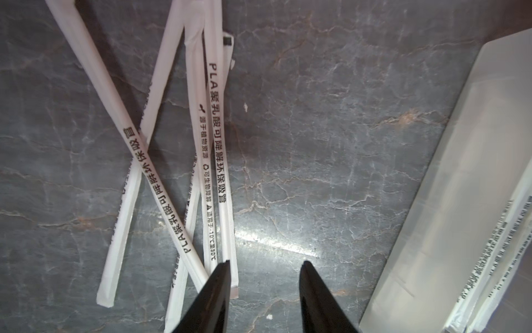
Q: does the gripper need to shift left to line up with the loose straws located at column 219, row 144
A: yes
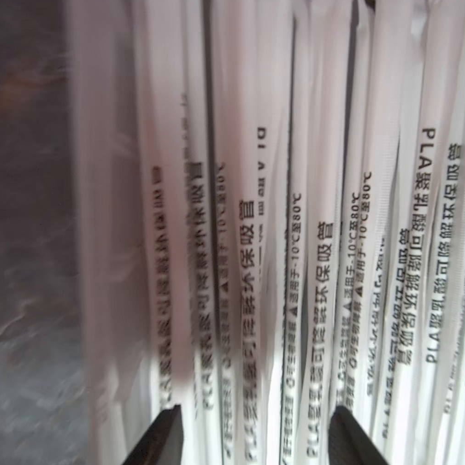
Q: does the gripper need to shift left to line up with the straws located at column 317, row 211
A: no
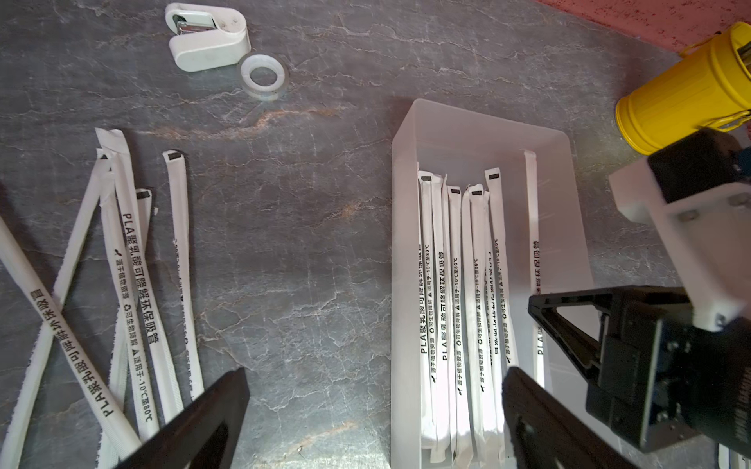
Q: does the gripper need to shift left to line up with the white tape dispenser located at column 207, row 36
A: yes
